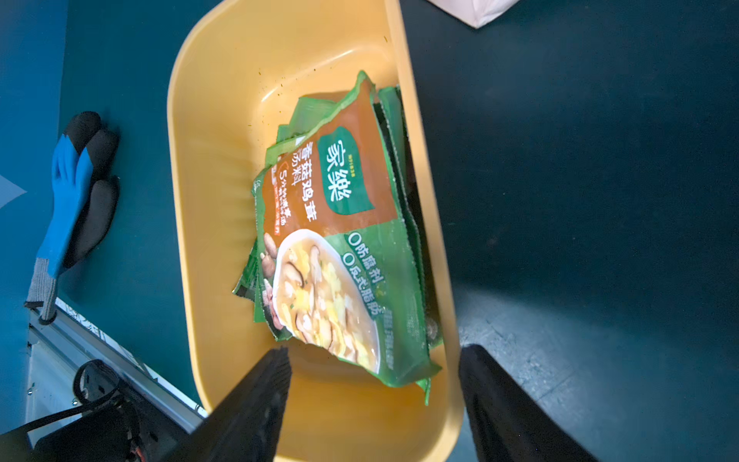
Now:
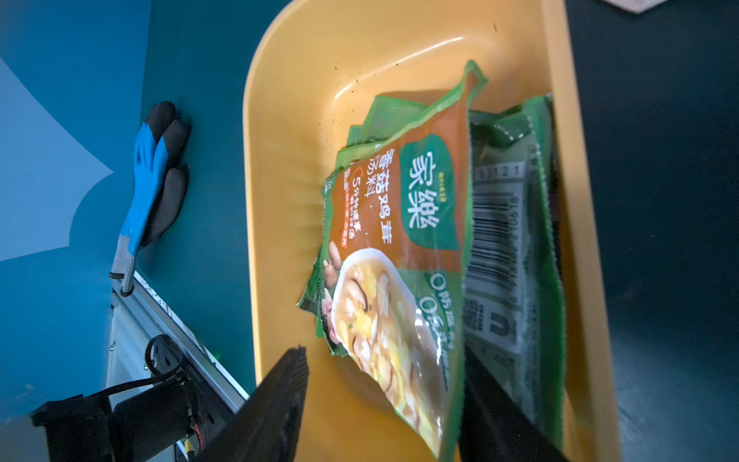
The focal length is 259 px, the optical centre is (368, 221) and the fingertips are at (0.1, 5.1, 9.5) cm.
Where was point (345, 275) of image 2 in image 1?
[282, 260]
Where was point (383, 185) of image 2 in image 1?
[307, 172]
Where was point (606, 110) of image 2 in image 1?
[467, 103]
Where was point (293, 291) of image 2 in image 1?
[228, 279]
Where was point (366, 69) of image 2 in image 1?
[289, 74]
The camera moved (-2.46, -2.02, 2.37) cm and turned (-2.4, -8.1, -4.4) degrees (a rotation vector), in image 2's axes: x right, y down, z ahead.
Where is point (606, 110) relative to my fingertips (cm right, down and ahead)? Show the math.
In image 1: (467, 103)
Lens distortion: small
Without the rotation = (467, 103) rotated by (2.4, 8.1, 4.4) degrees = (525, 91)
Disparity in x = 525 - 606 = -81 px
Pixels from centre = 525 - 368 = 157 px
Depth = (focal length * move right - pixels from centre * move ahead) / disparity = (259 * (-2.46) - 157 * 2.37) / (-81) = (-637.14 - 372.09) / (-81) = -1009.23 / (-81) = 12.5 cm
Right of the camera: about 11.5 cm
Down from the camera: about -5.0 cm
From the fingertips = (right, down, depth) - fingertips = (11.5, -5.0, 12.5) - (0.1, 5.1, 9.5) = (11.4, -10.1, 3.0) cm
Would closing now pinch that exact spot? no
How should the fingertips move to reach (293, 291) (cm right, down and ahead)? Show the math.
In image 1: (228, 279)
Lens distortion: small
Without the rotation = (228, 279) rotated by (2.4, 8.1, 4.4) degrees = (270, 256)
Disparity in y = 256 - 291 = -35 px
Pixels from centre = 256 - 221 = 35 px
Depth = (focal length * move down - pixels from centre * move ahead) / disparity = (259 * (-2.02) - 35 * 2.37) / (-35) = (-523.18 - 82.95) / (-35) = -606.13 / (-35) = 17.3 cm
Right of the camera: about -5.0 cm
Down from the camera: about 4.3 cm
From the fingertips = (right, down, depth) - fingertips = (-5.0, 4.3, 17.3) - (0.1, 5.1, 9.5) = (-5.1, -0.8, 7.8) cm
Would closing now pinch that exact spot? no
